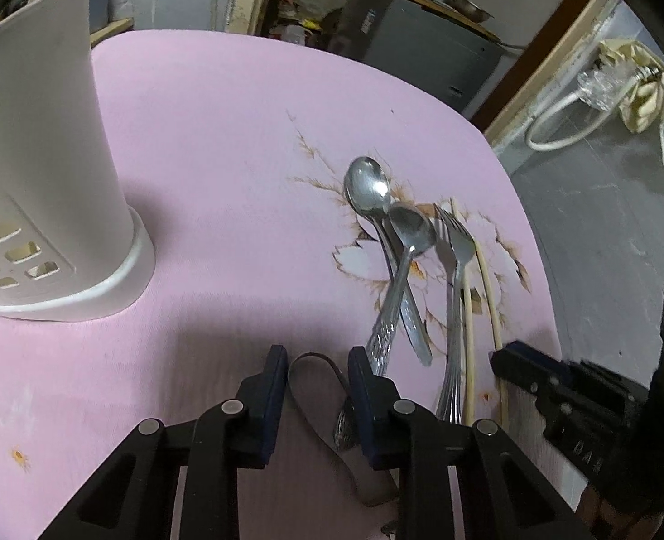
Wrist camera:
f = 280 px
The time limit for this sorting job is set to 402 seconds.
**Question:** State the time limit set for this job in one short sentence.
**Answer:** The time limit is 402 seconds.

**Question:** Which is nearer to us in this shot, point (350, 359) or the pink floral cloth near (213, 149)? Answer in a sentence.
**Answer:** That would be point (350, 359).

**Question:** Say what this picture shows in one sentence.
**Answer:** A black gripper reaches over a pink table surface where spoons, a fork and thin pale sticks are lying near a white container.

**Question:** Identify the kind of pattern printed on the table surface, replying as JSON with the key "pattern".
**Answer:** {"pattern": "floral"}

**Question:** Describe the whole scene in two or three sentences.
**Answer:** Metal cutlery and a pair of thin pale sticks lie on a pink table surface with a flower print, and a white container with cut-out slots stands at the left. Black gripper jaws come in from the bottom and right edges. A grey floor and some household clutter are visible beyond the table.

